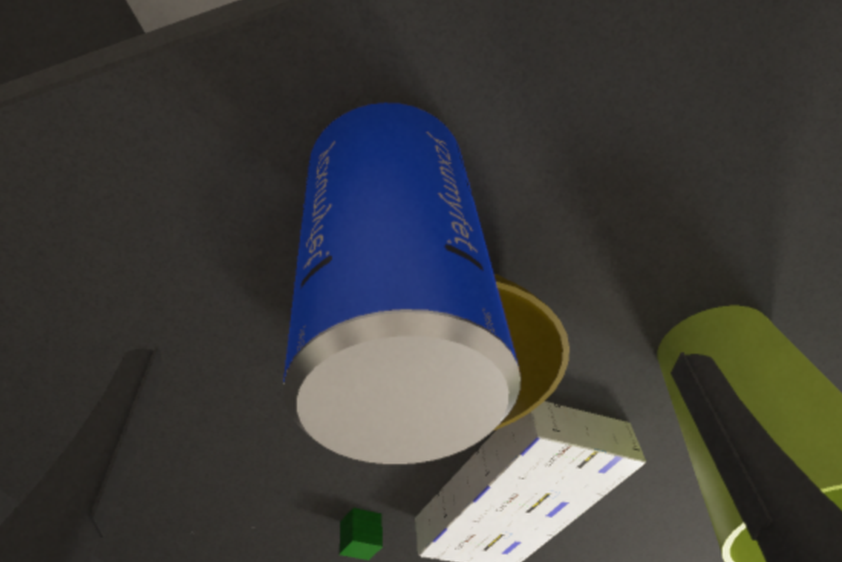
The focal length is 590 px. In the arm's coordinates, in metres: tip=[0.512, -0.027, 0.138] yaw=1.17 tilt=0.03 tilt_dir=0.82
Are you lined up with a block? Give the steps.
Block: pixel (360, 533)
Spot straight below the gripper: (388, 66)
Gap right in the picture ≈ -0.010 m
Gap up in the picture ≈ -0.348 m
Picture right, in the arm's axes = (cos(yaw), sin(yaw)) = (cos(1.17), sin(1.17)) = (0.390, 0.921)
Picture up, in the arm's axes = (-sin(yaw), cos(yaw)) = (-0.921, 0.390)
Move = gap right × picture right + gap up × picture up = -0.010 × (0.390, 0.921) + (-0.348) × (-0.921, 0.390) = (0.317, -0.145) m
Goal = tip + move = (0.512, -0.027) + (0.317, -0.145) = (0.829, -0.172) m
Distance to move = √(0.317² + (-0.145)²) = 0.349 m
Lined up (within 0.02 m)? 0.349 ≥ 0.02, so no
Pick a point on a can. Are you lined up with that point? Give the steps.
Can: pixel (395, 296)
Spot straight below the gripper: (388, 66)
Gap right in the picture ≈ -0.002 m
Gap up in the picture ≈ -0.013 m
Picture right, in the arm's axes = (cos(yaw), sin(yaw)) = (cos(1.17), sin(1.17)) = (0.390, 0.921)
Picture up, in the arm's axes = (-sin(yaw), cos(yaw)) = (-0.921, 0.390)
Move = gap right × picture right + gap up × picture up = -0.002 × (0.390, 0.921) + (-0.013) × (-0.921, 0.390) = (0.011, -0.007) m
Goal = tip + move = (0.512, -0.027) + (0.011, -0.007) = (0.523, -0.034) m
Distance to move = √(0.011² + (-0.007)²) = 0.013 m
Lined up (within 0.02 m)? 0.013 < 0.02, so yes
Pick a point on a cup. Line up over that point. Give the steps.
Cup: pixel (801, 431)
Spot straight below the gripper: (388, 66)
Gap right in the picture ≈ 0.177 m
Gap up in the picture ≈ -0.127 m
Picture right, in the arm's axes = (cos(yaw), sin(yaw)) = (cos(1.17), sin(1.17)) = (0.390, 0.921)
Picture up, in the arm's axes = (-sin(yaw), cos(yaw)) = (-0.921, 0.390)
Move = gap right × picture right + gap up × picture up = 0.177 × (0.390, 0.921) + (-0.127) × (-0.921, 0.390) = (0.186, 0.113) m
Goal = tip + move = (0.512, -0.027) + (0.186, 0.113) = (0.698, 0.086) m
Distance to move = √(0.186² + 0.113²) = 0.218 m
Already lined up (within 0.02 m)? 0.218 ≥ 0.02, so no
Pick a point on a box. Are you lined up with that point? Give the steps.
Box: pixel (527, 486)
Spot straight below the gripper: (388, 66)
Gap right in the picture ≈ 0.095 m
Gap up in the picture ≈ -0.267 m
Picture right, in the arm's axes = (cos(yaw), sin(yaw)) = (cos(1.17), sin(1.17)) = (0.390, 0.921)
Picture up, in the arm's axes = (-sin(yaw), cos(yaw)) = (-0.921, 0.390)
Move = gap right × picture right + gap up × picture up = 0.095 × (0.390, 0.921) + (-0.267) × (-0.921, 0.390) = (0.283, -0.017) m
Goal = tip + move = (0.512, -0.027) + (0.283, -0.017) = (0.795, -0.044) m
Distance to move = √(0.283² + (-0.017)²) = 0.284 m
Lined up (within 0.02 m)? 0.284 ≥ 0.02, so no
